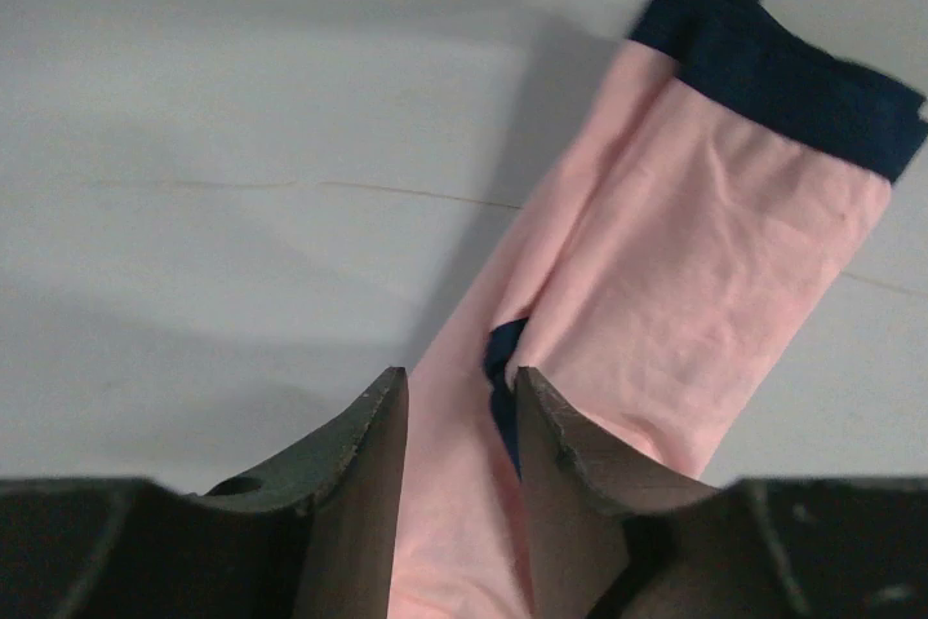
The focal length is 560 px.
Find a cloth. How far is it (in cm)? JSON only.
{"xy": [696, 221], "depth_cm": 14.9}
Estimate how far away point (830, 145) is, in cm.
14.3
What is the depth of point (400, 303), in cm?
17.1
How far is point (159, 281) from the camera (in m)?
0.173
